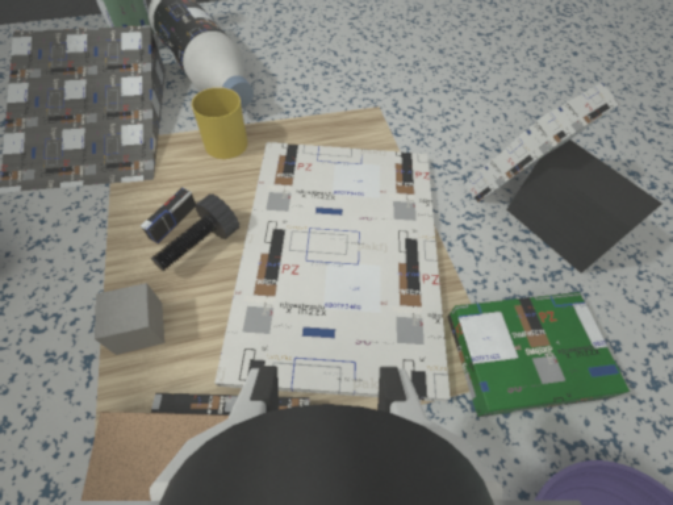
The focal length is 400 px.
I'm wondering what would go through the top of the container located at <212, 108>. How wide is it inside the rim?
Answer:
1.7 inches
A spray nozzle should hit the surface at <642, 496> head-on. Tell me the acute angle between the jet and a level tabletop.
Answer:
32 deg
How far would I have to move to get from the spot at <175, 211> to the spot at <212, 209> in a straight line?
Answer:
1.8 inches
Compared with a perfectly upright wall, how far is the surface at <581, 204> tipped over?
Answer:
0 deg
